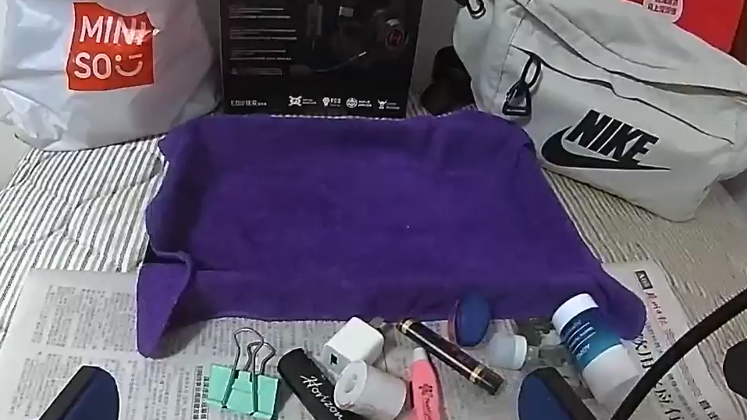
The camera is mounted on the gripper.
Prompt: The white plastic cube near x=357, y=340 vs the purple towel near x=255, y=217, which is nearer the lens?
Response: white plastic cube

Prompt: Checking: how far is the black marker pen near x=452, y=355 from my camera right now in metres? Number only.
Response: 0.292

